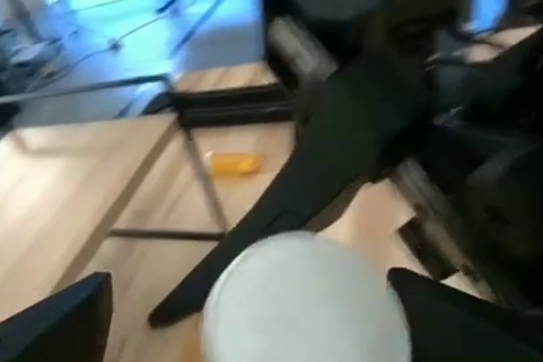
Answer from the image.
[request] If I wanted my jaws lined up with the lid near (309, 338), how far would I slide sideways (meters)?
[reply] right by 0.011 meters
